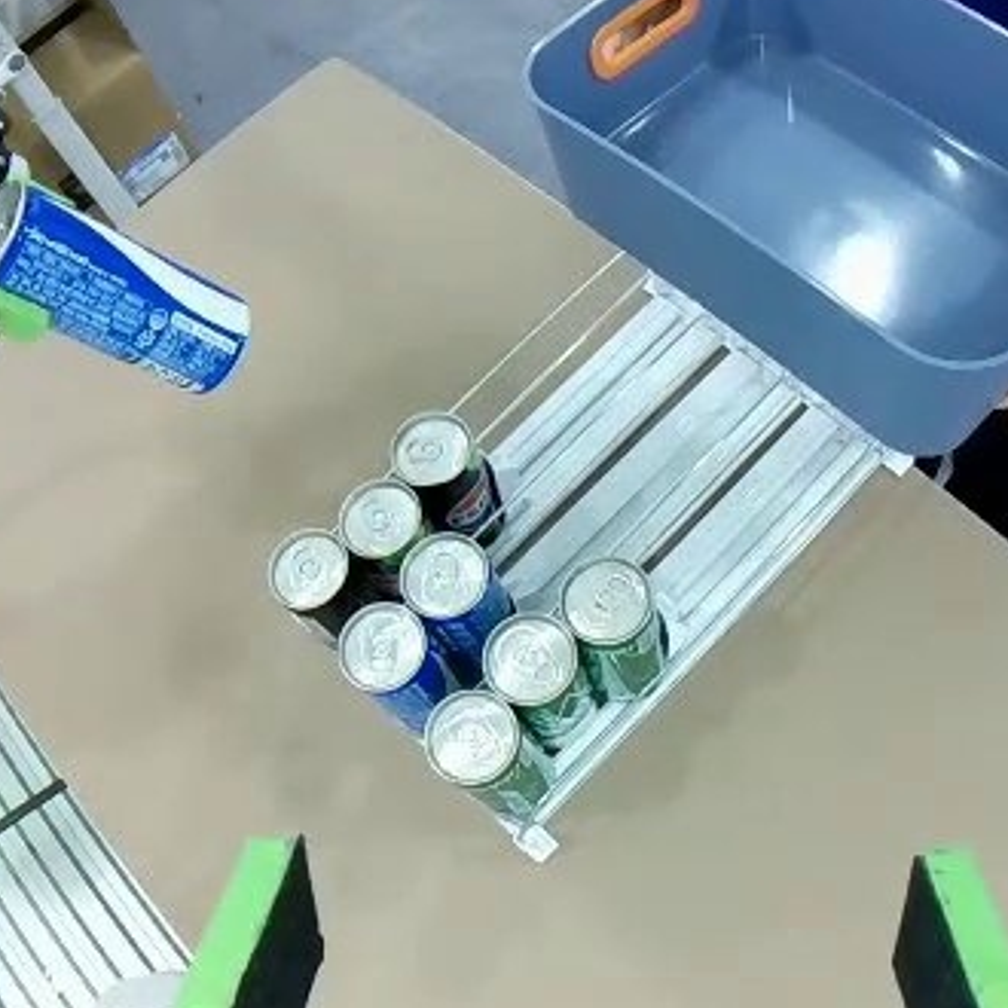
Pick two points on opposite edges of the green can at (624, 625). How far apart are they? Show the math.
Real size ≈ 4.4 cm
Endpoints: (580, 642), (657, 613)
Apparent size = √((657 − 580)² + (642 − 613)²) = 82 px
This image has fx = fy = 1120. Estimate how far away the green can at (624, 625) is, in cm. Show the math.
Depth = focal length × real size / apparent size = 1120 × 4.4 / 82 = 60.1 cm
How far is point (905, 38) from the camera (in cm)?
53.3
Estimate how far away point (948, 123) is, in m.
0.560
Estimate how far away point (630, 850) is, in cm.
68.9
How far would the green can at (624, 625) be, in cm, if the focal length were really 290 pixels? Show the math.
Depth = focal length × real size / apparent size = 290 × 4.4 / 82 = 15.6 cm
